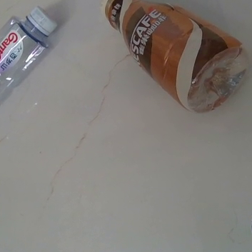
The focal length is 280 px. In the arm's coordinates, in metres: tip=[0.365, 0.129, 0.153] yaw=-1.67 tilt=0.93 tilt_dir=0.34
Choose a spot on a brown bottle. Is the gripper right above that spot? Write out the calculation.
Brown bottle: pixel (180, 58)
Spot straight below the gripper: (211, 212)
Error right in the picture ~ 0.004 m
Error up in the picture ~ 0.097 m
Picture right, in the arm's axes = (cos(yaw), sin(yaw)) = (cos(-1.67), sin(-1.67)) = (-0.099, -0.995)
Picture up, in the arm's axes = (-sin(yaw), cos(yaw)) = (0.995, -0.099)
Move = error right * picture right + error up * picture up = 0.004 * (-0.099, -0.995) + 0.097 * (0.995, -0.099) = (0.096, -0.014) m
Target = tip + move = (0.365, 0.129) + (0.096, -0.014) = (0.461, 0.115) m
Length of the move = sqrt(0.096**2 + (-0.014)**2) = 0.097 m
Lined up (within 0.02 m)? 0.097 >= 0.02, so no
